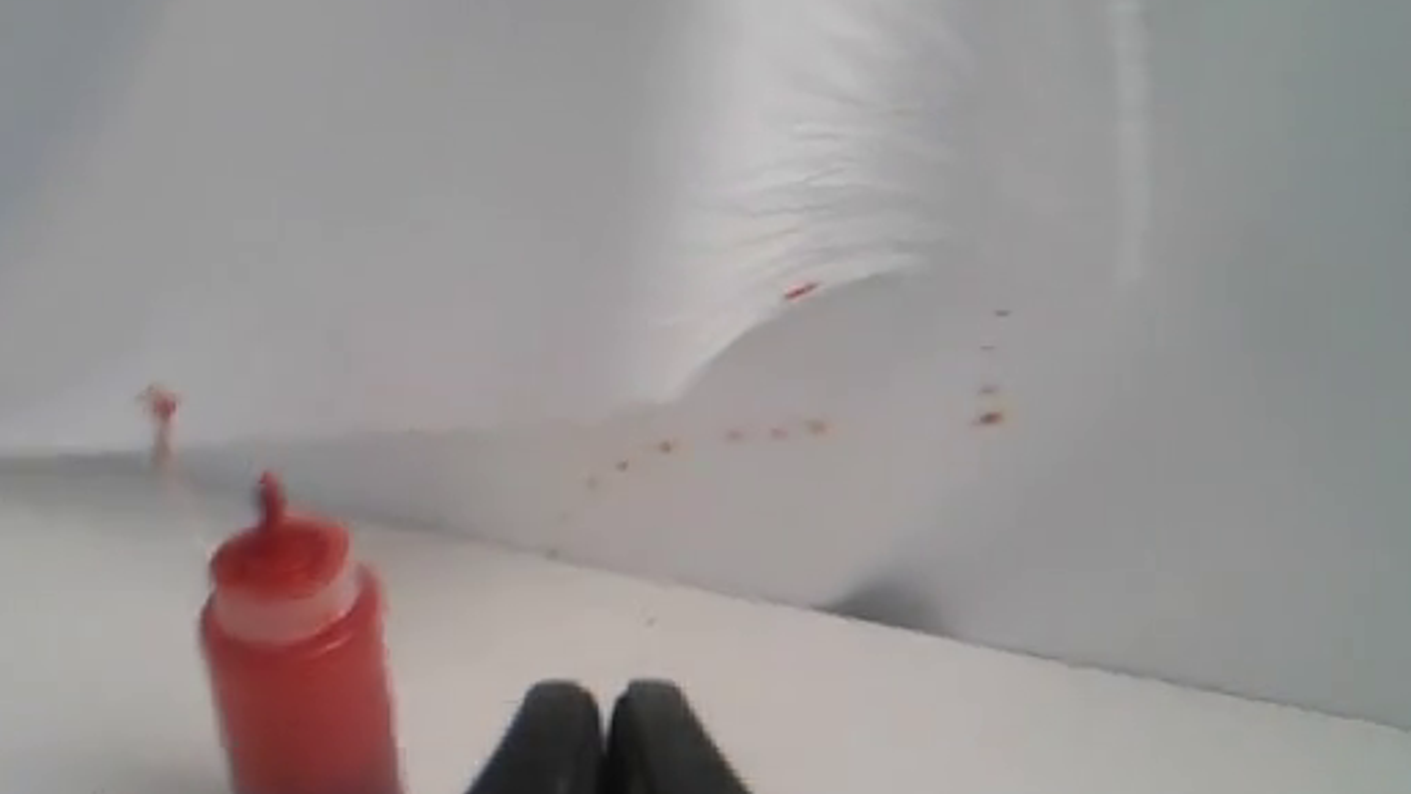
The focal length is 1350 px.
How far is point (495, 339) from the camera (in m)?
0.625
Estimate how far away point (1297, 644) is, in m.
0.659
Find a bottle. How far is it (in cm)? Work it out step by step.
Location: (303, 723)
Opposite edges: (217, 709), (392, 689)
Apparent size = sqrt((392 - 217)**2 + (709 - 689)**2) = 176 px
Actual size ~ 6.9 cm
Depth = focal length * actual size / apparent size = 1350 * 6.9 / 176 = 52.9 cm
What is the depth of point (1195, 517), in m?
0.639
